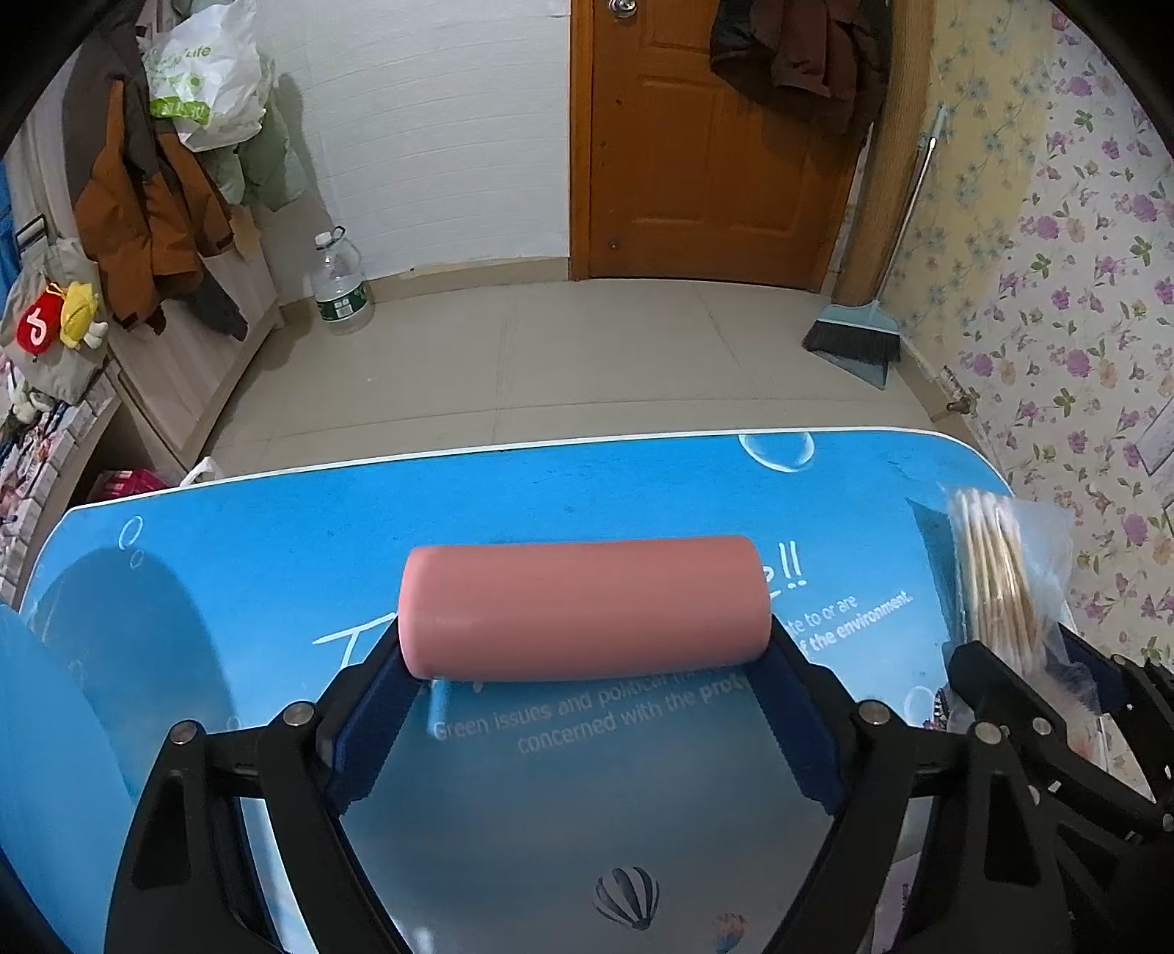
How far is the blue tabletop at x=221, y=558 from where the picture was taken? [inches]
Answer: Roughly 5.1 in.
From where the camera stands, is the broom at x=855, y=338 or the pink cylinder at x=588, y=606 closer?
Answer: The pink cylinder.
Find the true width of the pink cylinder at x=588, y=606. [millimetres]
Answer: Roughly 32 mm.
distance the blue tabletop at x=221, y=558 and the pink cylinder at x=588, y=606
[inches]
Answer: Roughly 5.7 in.
